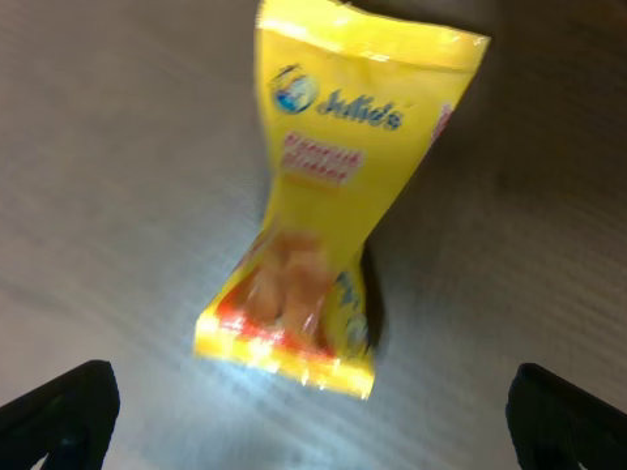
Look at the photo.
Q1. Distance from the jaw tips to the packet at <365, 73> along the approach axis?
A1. 2.3 in.

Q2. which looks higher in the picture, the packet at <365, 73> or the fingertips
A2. The packet at <365, 73>.

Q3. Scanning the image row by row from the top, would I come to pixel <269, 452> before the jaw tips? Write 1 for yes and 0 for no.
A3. 0.

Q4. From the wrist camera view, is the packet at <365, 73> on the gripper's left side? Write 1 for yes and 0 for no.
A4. 0

